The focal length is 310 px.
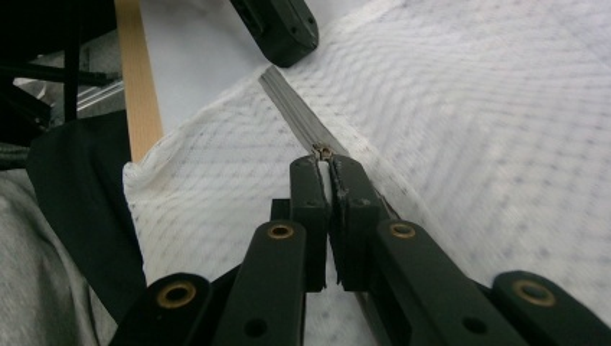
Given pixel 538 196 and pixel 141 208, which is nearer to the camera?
pixel 538 196

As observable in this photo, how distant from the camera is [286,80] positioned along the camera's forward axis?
0.151 metres

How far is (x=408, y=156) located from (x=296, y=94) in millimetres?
61

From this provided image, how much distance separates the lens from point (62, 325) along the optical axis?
0.168 m

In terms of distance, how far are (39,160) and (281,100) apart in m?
0.170

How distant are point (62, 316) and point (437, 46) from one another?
0.777 ft

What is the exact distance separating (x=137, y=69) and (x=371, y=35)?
154 mm

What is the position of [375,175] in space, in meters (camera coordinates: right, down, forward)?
(0.024, 0.000, 0.105)

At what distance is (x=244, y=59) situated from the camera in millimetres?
166

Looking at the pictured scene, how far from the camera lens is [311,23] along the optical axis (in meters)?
0.144

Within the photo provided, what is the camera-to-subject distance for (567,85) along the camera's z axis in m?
0.114

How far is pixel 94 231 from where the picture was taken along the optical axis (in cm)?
18.2

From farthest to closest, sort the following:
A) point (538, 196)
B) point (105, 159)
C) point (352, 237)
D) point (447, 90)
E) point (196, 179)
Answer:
1. point (105, 159)
2. point (196, 179)
3. point (447, 90)
4. point (538, 196)
5. point (352, 237)

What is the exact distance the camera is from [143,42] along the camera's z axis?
213 mm

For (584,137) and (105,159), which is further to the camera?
(105,159)

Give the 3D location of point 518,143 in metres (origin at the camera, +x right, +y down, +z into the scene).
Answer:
(0.074, -0.011, 0.108)

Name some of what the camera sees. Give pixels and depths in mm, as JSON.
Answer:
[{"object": "zip", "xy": [300, 120], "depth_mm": 139}]

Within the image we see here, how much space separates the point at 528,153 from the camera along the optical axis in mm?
106
